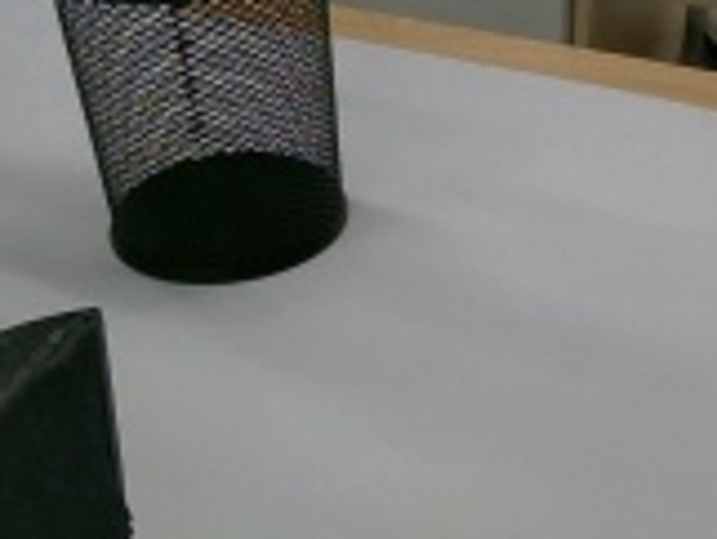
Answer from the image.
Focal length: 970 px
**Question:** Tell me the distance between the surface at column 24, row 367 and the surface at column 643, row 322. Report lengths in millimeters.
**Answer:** 234 mm.

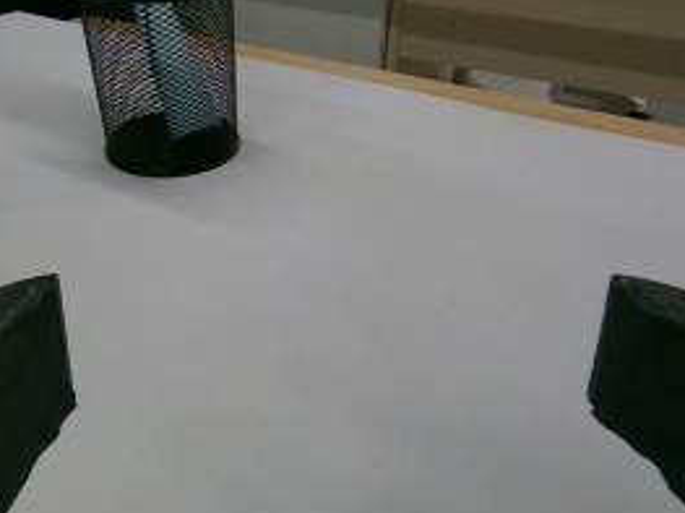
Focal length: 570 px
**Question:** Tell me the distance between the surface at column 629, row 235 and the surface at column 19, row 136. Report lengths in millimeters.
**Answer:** 359 mm.

